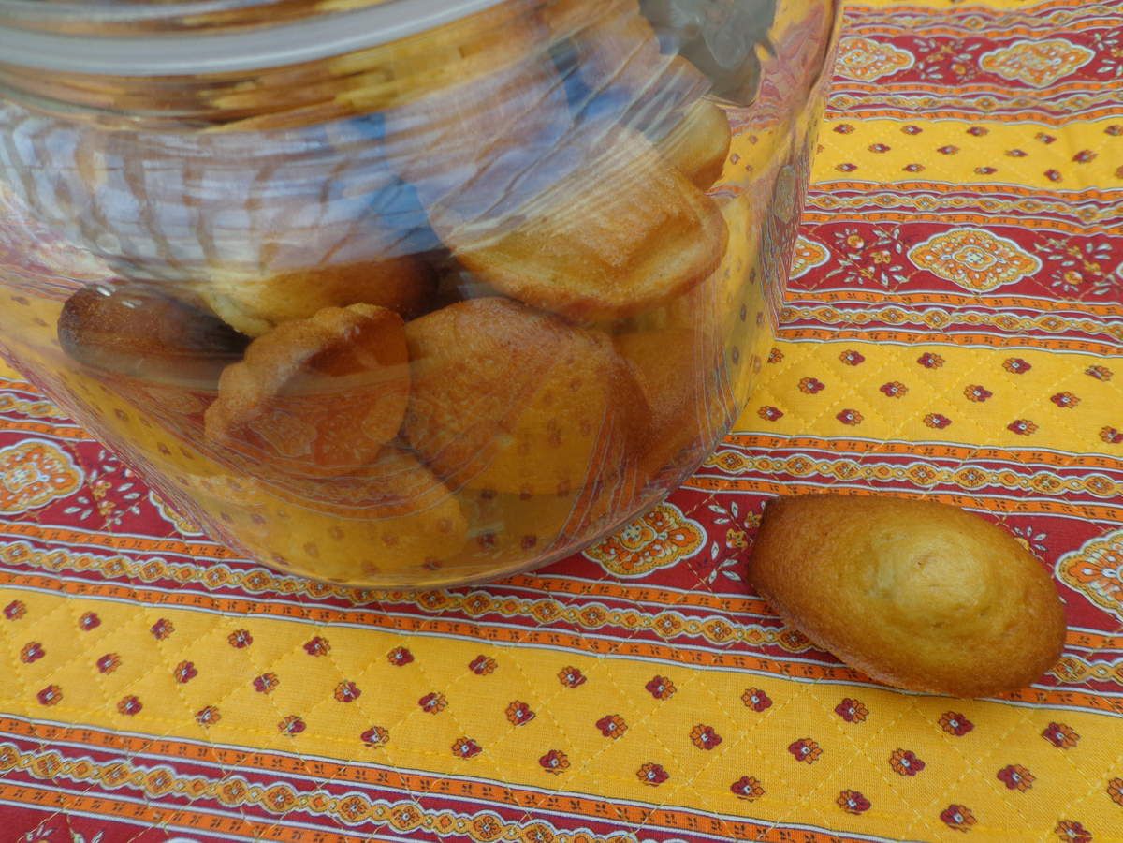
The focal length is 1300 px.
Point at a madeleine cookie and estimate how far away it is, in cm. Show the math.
Pixel: (911, 591)
Opposite edges: (758, 539), (1063, 643)
Size in pixels = sqrt((1063 - 758)**2 + (643 - 539)**2) = 322 px
True size ~ 7.3 cm
Depth = focal length * true size / size in pixels = 1300 * 7.3 / 322 = 29.5 cm
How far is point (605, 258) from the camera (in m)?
0.254
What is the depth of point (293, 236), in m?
0.246
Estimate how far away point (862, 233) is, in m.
0.399
